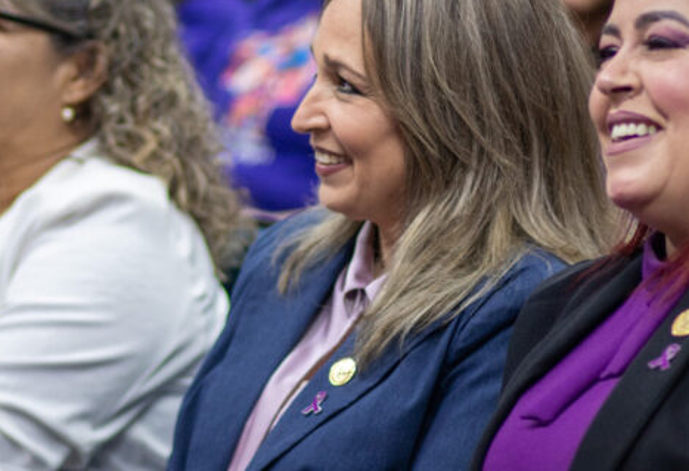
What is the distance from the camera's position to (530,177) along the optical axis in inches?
166

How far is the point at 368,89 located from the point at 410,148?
107mm

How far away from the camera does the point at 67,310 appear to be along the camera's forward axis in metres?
5.03

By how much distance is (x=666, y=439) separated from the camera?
3.02 m

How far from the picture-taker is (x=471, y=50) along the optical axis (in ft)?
13.6

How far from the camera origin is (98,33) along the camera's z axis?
5.72 meters

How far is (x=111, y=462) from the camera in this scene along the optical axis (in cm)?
524

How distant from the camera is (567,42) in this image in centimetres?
426

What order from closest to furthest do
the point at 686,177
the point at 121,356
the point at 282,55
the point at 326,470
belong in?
the point at 686,177 < the point at 326,470 < the point at 121,356 < the point at 282,55

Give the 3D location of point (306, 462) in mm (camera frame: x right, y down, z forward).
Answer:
(-51, 300, 3996)

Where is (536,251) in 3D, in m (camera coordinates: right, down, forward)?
(0.26, 0.02, 4.10)

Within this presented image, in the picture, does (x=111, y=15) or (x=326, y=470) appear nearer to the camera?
(x=326, y=470)

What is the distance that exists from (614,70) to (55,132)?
2.45m

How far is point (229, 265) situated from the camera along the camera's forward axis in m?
5.69

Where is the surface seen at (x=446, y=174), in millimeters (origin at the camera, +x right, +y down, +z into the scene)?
(142, -85, 4217)

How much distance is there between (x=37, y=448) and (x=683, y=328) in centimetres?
204

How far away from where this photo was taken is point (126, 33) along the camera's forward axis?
18.9 feet

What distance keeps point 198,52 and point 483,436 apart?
5868mm

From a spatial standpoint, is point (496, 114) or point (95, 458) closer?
point (496, 114)

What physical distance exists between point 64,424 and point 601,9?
2.61 meters

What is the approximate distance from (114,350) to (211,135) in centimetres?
84

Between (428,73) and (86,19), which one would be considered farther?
(86,19)

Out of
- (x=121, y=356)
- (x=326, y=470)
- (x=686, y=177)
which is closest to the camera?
(x=686, y=177)
